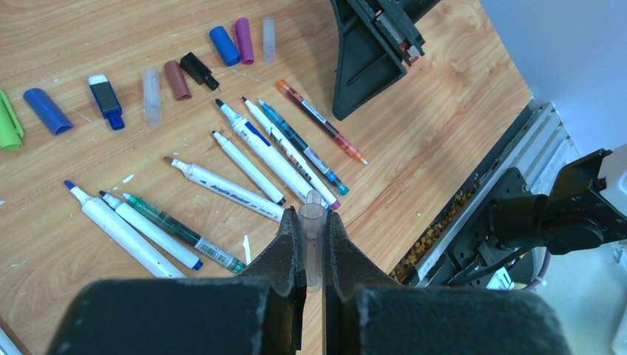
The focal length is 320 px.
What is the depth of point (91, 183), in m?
0.221
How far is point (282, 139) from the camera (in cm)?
29.0
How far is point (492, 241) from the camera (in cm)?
40.0
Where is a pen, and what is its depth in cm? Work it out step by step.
Location: (305, 106)
Opposite edges: (278, 82), (367, 163)
Span in the image = sqrt((367 - 278)^2 + (163 - 82)^2) = 120 px
Physical span: about 12.3 cm
Depth = focal length * physical span / span in the image = 320 * 12.3 / 120 = 32.8 cm
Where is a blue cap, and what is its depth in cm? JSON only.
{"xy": [53, 117], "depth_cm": 21.0}
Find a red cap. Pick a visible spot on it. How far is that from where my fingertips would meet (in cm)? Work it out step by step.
Where the fingertips would meet: pixel (316, 218), depth: about 14.9 cm
Red cap: pixel (177, 81), depth: about 25.4 cm
Forward = object depth - fingertip depth = 25.4 - 14.9 = 10.5 cm
Right of the fingertips: about -11.2 cm
Down from the fingertips: about -9.6 cm
Distance = sqrt(forward^2 + right^2 + down^2) = sqrt(10.5^2 + (-11.2)^2 + (-9.6)^2) = 18.1 cm
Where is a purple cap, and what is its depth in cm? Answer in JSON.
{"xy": [242, 26], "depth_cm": 29.1}
